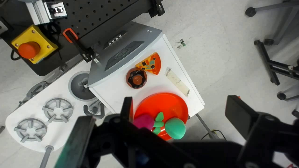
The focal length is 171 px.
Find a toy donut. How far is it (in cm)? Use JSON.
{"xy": [137, 78], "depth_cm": 46.7}
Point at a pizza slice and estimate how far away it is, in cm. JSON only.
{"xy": [150, 63], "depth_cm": 47.1}
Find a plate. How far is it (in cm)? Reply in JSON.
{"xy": [163, 100], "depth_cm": 54.0}
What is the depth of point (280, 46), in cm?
159.3
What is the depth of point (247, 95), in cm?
174.6
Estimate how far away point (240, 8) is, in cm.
136.3
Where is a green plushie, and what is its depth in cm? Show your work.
Location: (175, 128)
Edge pixels: (167, 120), (183, 136)
Size in the image = sqrt((183 - 167)^2 + (136 - 120)^2) = 23 px
True size: about 6.8 cm
Distance = focal length * true size / size in the image = 171 * 6.8 / 23 = 50.6 cm
